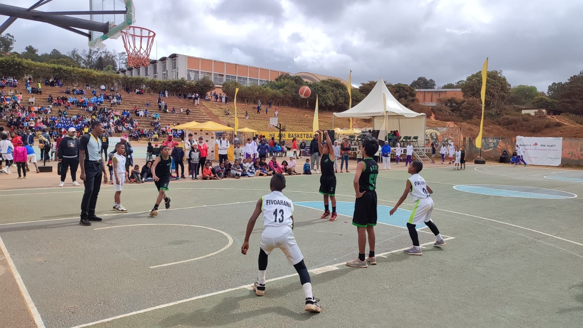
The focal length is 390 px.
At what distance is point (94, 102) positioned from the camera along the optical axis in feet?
137

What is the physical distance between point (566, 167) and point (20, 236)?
3302 centimetres

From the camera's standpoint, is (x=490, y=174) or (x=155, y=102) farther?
(x=155, y=102)

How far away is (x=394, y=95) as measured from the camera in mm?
67062

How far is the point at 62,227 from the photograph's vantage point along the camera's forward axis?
779 cm

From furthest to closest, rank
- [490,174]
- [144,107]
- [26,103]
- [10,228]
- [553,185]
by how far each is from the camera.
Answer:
[144,107], [26,103], [490,174], [553,185], [10,228]

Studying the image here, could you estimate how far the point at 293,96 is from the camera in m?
64.8

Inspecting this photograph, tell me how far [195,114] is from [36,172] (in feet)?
103

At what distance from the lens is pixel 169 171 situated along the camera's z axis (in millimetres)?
9438

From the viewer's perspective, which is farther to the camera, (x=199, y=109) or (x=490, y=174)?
(x=199, y=109)

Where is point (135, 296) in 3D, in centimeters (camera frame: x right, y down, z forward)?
(-179, 152, 454)

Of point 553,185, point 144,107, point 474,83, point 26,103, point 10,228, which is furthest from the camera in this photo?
point 474,83

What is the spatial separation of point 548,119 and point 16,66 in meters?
66.7

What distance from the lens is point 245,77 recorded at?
3105 inches

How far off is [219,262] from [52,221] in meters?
4.65

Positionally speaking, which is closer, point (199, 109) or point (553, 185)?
point (553, 185)

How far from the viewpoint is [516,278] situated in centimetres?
539

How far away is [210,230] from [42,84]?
4704cm

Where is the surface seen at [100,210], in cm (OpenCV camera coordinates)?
(-475, 115, 981)

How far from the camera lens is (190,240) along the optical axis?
6.98 metres

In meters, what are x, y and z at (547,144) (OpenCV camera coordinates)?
(19.18, -1.46, 29.59)

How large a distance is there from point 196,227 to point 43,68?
47.2 metres

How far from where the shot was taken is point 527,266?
19.4ft
